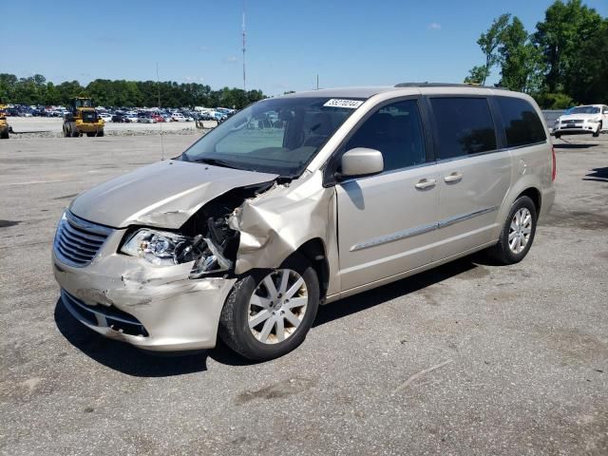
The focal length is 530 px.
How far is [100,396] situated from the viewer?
3076mm

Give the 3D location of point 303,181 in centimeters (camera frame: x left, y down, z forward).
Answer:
(0, -31, 351)

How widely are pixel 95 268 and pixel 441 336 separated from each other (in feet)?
8.08

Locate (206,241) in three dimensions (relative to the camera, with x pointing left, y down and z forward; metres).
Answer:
(0.60, 0.08, 3.25)

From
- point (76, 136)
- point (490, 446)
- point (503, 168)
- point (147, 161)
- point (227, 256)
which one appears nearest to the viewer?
point (490, 446)

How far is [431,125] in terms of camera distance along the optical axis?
441 centimetres

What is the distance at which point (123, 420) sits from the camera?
2.85m

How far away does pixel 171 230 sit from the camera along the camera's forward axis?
322cm

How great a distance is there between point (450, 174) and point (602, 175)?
11.0m

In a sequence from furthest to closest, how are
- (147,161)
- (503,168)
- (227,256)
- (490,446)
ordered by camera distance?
1. (147,161)
2. (503,168)
3. (227,256)
4. (490,446)

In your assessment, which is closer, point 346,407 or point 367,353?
point 346,407

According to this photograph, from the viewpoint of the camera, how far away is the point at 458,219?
4656 mm

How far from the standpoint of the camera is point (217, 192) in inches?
133

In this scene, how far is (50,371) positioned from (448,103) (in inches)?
148

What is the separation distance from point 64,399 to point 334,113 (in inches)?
104

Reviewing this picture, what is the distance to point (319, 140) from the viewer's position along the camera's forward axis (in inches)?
151

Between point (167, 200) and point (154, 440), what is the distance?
140 centimetres

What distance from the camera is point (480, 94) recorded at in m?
5.08

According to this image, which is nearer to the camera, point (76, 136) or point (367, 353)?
point (367, 353)

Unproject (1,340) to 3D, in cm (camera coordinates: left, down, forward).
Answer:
(216, 80, 377)

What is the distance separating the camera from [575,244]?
663 centimetres

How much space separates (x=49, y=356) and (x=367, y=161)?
98.5 inches

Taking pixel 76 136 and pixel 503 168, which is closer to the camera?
pixel 503 168
